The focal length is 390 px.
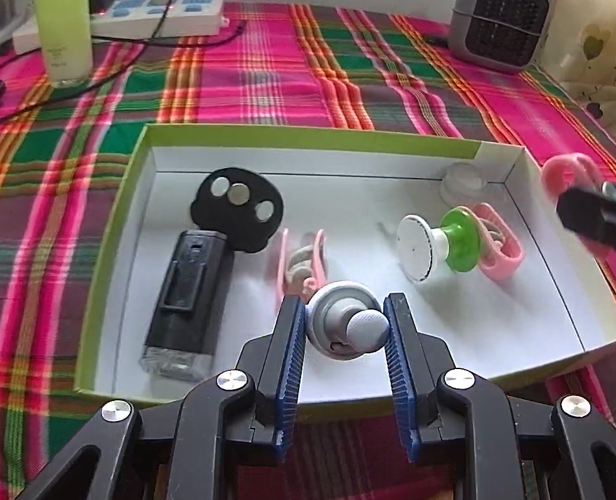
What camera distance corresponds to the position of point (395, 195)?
22.9 cm

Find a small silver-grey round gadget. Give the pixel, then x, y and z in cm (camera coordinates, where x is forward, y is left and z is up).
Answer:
[345, 325], at (11.3, -1.1, -2.3)

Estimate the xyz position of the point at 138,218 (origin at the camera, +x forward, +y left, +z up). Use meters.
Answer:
(0.189, 0.089, 0.015)

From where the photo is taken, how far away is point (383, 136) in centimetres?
21.2

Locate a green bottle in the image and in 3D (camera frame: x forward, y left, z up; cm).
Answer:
[61,7], at (21.7, 20.4, 18.3)

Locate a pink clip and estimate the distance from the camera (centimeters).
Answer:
[303,264], 17.7 centimeters

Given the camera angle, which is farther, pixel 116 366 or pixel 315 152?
pixel 315 152

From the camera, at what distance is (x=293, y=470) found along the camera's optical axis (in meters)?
0.134

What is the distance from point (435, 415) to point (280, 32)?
40.6 centimetres

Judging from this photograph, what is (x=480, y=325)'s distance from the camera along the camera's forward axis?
18.1 cm

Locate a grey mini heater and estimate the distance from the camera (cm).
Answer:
(499, 17), 33.5 cm

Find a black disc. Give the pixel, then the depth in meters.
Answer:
[237,208], 0.186 meters

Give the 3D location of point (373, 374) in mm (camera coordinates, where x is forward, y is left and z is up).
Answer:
(162, -28, -55)

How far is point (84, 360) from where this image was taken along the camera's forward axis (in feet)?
0.379

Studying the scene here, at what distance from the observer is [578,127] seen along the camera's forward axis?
1.120 ft

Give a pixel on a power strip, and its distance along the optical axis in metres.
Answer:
(155, 17), 0.318 metres

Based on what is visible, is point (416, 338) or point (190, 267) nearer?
point (416, 338)

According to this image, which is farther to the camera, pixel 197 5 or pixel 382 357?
pixel 197 5

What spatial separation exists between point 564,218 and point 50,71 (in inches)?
14.84

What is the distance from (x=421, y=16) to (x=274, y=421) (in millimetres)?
662

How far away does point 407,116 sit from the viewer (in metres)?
0.292

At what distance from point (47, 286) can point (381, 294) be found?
0.169 metres

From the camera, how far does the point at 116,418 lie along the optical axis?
7.0 centimetres
